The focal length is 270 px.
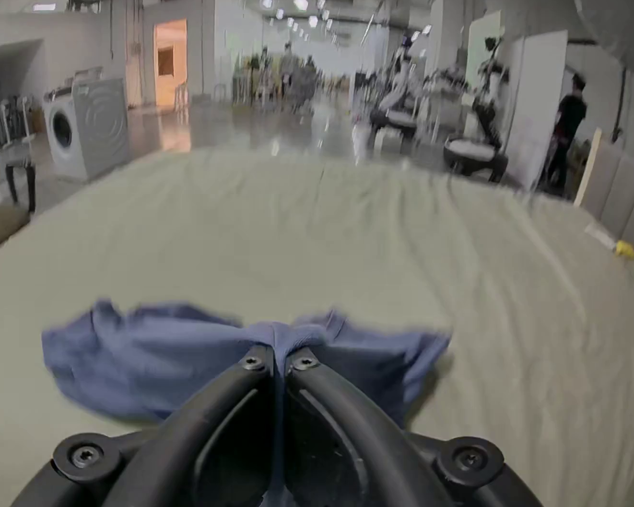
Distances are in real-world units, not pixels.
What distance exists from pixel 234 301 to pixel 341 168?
2.091 ft

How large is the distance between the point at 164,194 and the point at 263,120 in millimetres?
4201

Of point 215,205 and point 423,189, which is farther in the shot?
point 423,189

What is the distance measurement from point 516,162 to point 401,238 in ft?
10.484

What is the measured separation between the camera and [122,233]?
0.458 m

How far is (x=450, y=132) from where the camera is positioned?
4406 millimetres

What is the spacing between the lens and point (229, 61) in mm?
5420

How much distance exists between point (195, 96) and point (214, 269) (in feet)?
23.341

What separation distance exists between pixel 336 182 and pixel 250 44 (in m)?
7.265

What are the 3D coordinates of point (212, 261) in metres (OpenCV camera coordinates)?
(-0.173, 0.016, 0.431)

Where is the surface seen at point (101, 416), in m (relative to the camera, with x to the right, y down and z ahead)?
(-0.218, 0.184, 0.196)

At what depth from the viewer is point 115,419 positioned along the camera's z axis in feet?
0.644

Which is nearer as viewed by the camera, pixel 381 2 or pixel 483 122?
pixel 483 122

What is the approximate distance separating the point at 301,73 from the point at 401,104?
189.9 centimetres

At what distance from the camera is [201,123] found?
3.874 m

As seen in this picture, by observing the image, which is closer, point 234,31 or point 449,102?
point 449,102

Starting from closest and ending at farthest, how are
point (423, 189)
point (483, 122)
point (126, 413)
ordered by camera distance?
point (126, 413), point (423, 189), point (483, 122)

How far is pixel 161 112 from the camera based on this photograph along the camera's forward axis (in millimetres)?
4646

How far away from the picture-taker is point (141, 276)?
375mm

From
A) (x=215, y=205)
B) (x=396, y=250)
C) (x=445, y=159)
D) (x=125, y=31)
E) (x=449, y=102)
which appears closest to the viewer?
(x=396, y=250)

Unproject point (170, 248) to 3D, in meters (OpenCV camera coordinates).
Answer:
(-0.261, -0.004, 0.440)

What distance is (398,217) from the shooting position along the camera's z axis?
2.049 feet

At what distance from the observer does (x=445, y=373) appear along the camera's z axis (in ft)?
1.008
